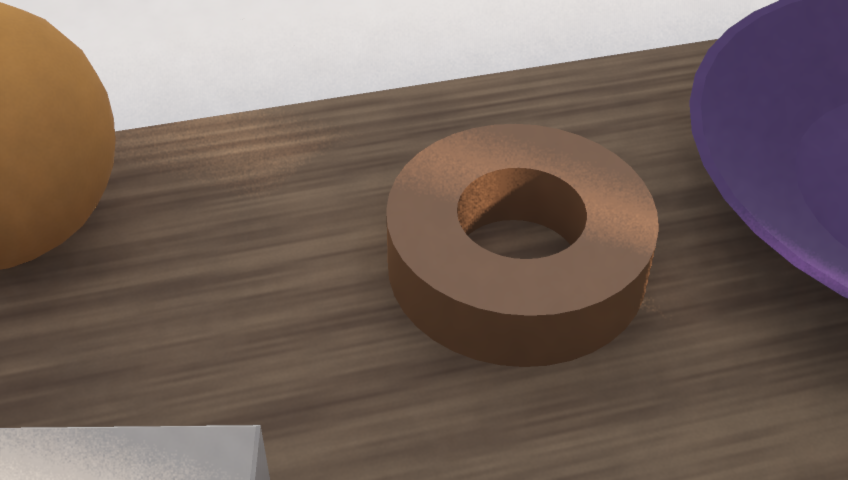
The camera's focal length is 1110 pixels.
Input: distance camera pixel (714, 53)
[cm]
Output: 31.3 centimetres
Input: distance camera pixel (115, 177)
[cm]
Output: 30.8 centimetres
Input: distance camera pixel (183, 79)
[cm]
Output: 151.1 centimetres
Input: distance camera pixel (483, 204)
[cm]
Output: 29.0 centimetres
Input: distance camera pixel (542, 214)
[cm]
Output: 29.3 centimetres
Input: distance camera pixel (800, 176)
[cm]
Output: 30.4 centimetres
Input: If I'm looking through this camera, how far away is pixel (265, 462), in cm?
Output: 23.1 centimetres
